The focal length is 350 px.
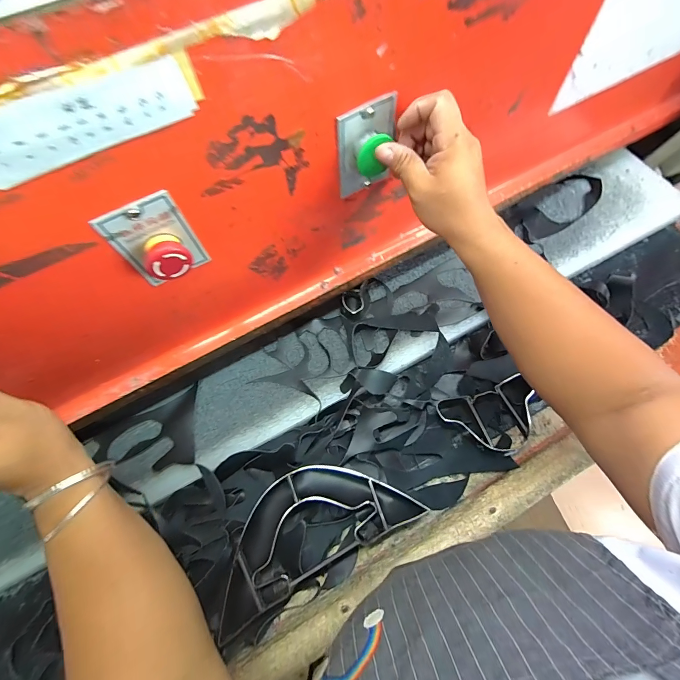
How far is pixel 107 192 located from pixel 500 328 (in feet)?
1.15

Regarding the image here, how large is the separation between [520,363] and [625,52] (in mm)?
409

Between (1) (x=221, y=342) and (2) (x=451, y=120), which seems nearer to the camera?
(2) (x=451, y=120)

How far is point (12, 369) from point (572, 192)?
0.82m

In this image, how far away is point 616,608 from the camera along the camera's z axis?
194 mm

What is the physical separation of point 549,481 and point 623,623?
25.1 cm

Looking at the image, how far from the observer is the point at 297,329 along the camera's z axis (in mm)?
532

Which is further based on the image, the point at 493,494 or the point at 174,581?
the point at 493,494

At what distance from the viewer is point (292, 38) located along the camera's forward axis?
22.9cm

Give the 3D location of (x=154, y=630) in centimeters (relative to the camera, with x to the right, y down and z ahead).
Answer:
(-14.2, 22.2, 26.7)

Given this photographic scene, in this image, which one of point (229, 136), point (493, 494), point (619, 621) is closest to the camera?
point (619, 621)

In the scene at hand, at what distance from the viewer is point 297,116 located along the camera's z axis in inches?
10.89

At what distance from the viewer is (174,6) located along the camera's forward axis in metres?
0.19

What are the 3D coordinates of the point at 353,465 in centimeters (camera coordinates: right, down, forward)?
(1.9, 16.9, 46.9)

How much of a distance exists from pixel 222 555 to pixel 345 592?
0.15 metres

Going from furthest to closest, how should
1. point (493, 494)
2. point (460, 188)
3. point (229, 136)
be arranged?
point (493, 494) > point (460, 188) > point (229, 136)

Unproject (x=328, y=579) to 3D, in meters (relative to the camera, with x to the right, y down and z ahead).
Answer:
(-0.014, 0.287, 0.418)

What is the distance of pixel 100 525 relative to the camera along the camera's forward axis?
269 millimetres

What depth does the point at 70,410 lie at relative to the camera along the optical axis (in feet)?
1.33

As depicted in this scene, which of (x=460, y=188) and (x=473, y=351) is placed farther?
(x=473, y=351)

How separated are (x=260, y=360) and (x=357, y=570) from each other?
0.30 metres

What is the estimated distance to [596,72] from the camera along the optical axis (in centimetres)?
41.6

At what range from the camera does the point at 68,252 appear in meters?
0.27
